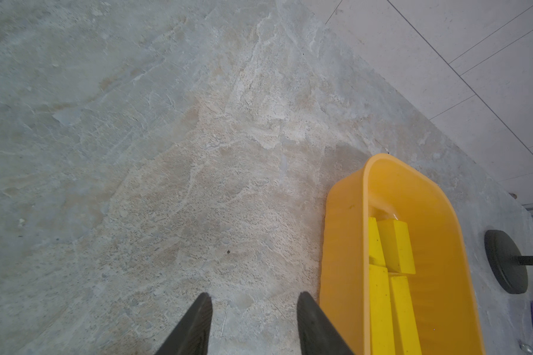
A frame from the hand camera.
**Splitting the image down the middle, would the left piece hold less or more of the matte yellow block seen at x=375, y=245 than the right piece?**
less

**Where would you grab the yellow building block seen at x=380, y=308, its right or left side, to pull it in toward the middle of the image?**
left

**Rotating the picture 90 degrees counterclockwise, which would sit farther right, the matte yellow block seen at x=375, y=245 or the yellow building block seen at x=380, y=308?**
the yellow building block

